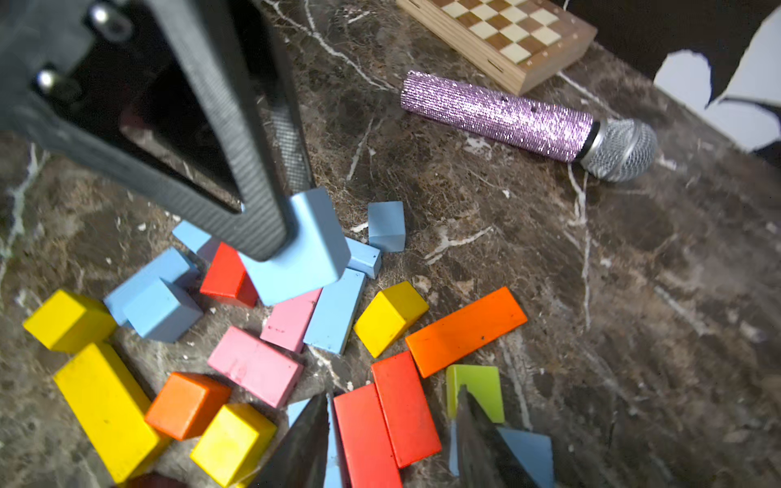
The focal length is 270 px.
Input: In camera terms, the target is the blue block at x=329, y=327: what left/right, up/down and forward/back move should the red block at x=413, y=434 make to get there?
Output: Left by 59 mm, up by 57 mm and forward by 26 mm.
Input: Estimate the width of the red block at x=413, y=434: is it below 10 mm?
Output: No.
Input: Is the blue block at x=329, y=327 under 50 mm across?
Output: Yes.
